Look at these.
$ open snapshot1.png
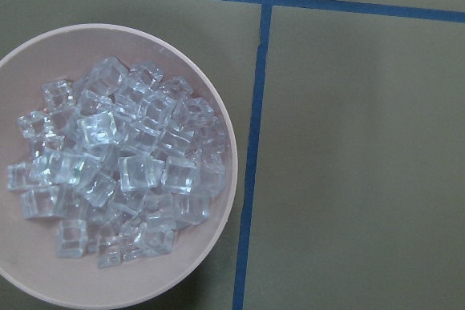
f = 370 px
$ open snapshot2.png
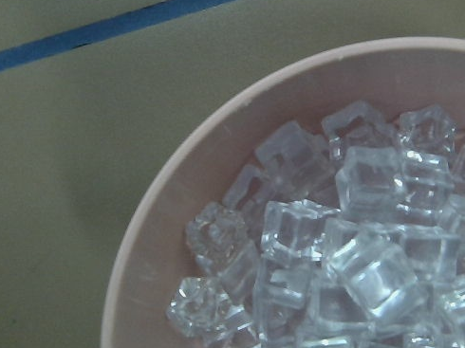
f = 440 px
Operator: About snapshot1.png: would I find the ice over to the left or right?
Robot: left
